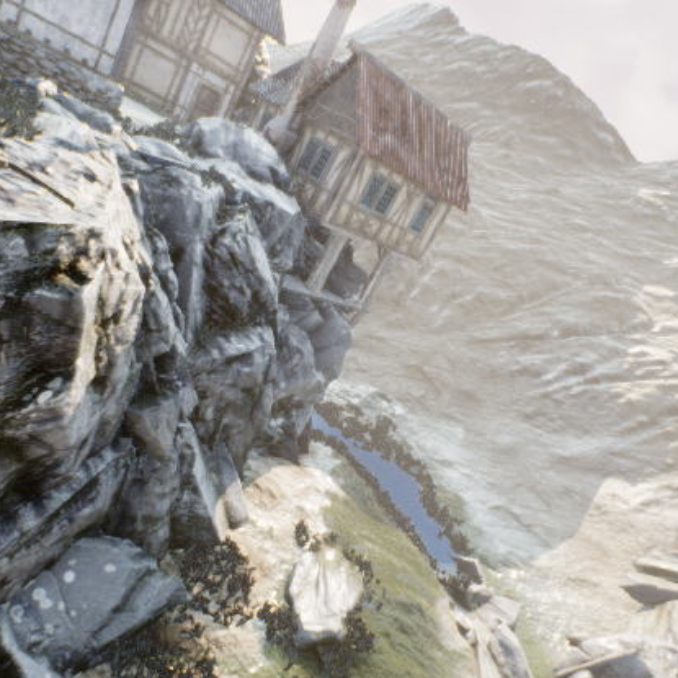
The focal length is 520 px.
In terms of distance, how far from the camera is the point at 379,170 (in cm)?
2018

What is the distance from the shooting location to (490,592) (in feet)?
67.5

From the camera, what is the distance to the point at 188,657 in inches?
419

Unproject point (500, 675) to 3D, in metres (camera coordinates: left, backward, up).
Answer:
(-5.10, -16.20, -10.53)

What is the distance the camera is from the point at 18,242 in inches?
215

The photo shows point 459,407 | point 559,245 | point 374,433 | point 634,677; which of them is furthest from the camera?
point 559,245

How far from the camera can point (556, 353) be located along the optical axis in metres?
42.2

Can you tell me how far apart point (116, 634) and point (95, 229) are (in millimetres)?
7744

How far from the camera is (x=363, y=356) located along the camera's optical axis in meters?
36.9

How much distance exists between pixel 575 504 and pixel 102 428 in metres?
27.7

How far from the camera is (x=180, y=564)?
1201cm

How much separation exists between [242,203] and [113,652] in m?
11.2

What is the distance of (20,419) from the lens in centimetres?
653

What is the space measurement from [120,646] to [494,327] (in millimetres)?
39556

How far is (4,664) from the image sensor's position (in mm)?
8038

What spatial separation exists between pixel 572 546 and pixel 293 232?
20.4 meters

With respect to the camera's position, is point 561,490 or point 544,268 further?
point 544,268

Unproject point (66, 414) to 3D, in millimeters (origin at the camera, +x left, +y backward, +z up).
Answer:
(3612, -7082, -996)

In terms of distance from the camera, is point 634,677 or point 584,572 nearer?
point 634,677

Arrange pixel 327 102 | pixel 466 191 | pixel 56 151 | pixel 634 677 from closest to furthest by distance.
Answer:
pixel 56 151, pixel 634 677, pixel 327 102, pixel 466 191

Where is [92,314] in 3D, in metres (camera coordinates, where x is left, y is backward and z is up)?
(3.10, -6.72, 0.31)

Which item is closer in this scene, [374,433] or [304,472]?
[304,472]

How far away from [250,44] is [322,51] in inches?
306
